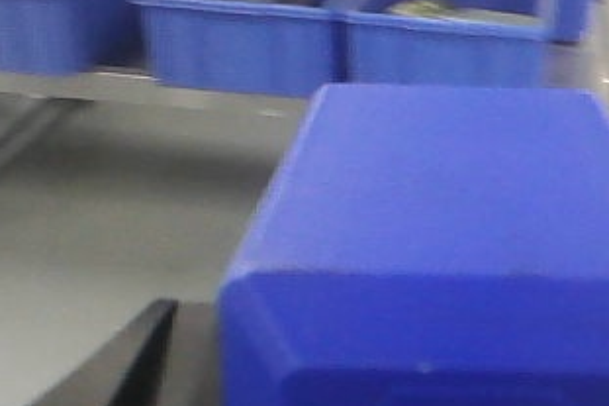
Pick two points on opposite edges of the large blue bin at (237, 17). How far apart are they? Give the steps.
True span ~ 34.4 cm
Edge pixels: (142, 9), (337, 26)
Span in the image = sqrt((337 - 142)**2 + (26 - 9)**2) = 196 px
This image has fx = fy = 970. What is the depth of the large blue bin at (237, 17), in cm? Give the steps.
Distance = focal length * true span / span in the image = 970 * 34.4 / 196 = 170.2 cm
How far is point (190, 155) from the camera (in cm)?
242.6
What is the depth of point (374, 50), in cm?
166.8
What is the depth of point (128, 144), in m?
2.471
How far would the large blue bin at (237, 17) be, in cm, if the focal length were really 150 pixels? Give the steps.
Distance = focal length * true span / span in the image = 150 * 34.4 / 196 = 26.3 cm
